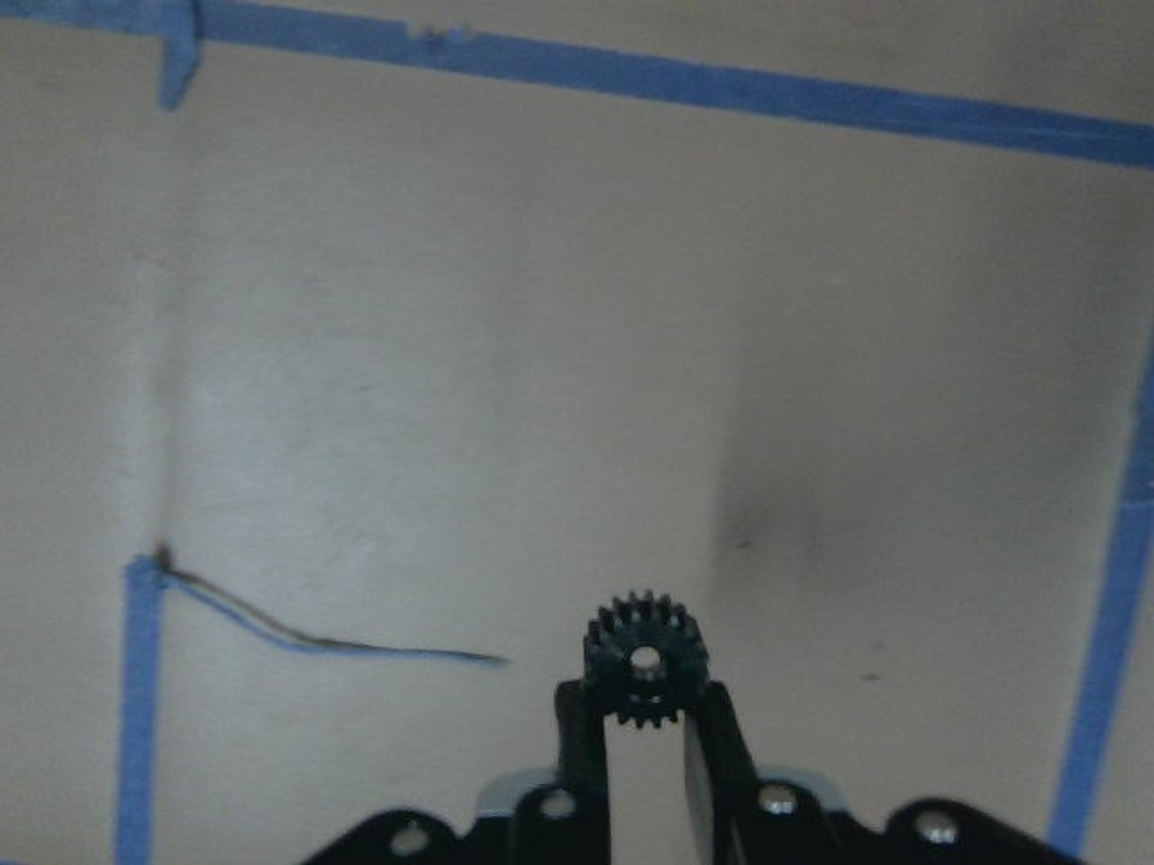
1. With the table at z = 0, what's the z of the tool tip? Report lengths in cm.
5.7 cm
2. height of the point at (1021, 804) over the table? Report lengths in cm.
0.0 cm
